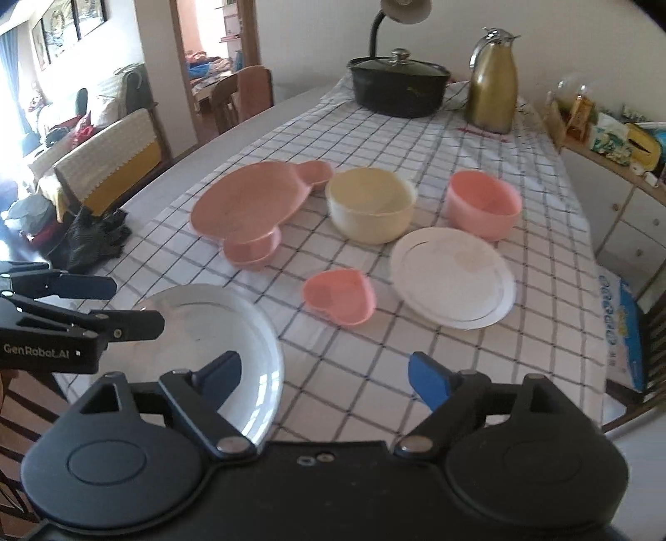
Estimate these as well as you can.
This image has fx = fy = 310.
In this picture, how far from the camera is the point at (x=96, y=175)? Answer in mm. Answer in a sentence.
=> The camera sees the point at (x=96, y=175) at a depth of 1415 millimetres.
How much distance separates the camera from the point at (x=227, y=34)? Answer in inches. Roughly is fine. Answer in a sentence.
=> In camera coordinates, the point at (x=227, y=34) has a depth of 97 inches.
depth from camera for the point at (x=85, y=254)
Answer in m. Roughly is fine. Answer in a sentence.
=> Measured from the camera, the point at (x=85, y=254) is 0.37 metres away.
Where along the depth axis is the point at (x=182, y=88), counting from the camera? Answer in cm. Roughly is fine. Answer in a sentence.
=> The estimated depth of the point at (x=182, y=88) from the camera is 182 centimetres.
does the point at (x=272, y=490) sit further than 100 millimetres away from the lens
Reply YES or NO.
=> NO
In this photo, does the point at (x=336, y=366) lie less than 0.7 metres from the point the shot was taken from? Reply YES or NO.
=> YES
